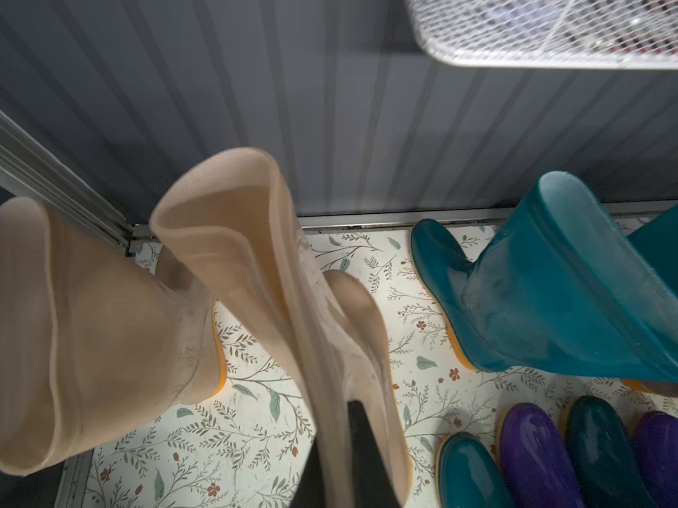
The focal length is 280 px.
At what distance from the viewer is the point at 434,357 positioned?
43.6 centimetres

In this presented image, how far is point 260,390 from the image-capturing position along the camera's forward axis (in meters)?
0.407

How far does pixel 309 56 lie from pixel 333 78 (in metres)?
0.033

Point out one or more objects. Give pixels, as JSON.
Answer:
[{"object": "beige rain boot", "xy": [243, 246]}]

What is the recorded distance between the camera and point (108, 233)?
1.606 ft

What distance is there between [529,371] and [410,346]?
0.183 metres

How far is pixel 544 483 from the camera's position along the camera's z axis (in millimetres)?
332

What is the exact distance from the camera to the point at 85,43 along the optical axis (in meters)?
0.262

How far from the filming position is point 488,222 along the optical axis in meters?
0.547

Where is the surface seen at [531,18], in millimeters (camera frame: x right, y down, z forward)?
(103, -118, 151)

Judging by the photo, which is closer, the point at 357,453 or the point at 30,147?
the point at 357,453

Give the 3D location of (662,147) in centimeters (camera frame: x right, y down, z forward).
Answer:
(51.4, -15.9, 44.6)

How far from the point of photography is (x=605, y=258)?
0.686ft

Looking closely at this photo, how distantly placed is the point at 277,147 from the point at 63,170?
0.294 m

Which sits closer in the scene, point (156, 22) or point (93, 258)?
point (93, 258)

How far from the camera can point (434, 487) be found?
14.68 inches

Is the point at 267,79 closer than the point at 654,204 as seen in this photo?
Yes

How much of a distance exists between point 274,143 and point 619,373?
419 mm
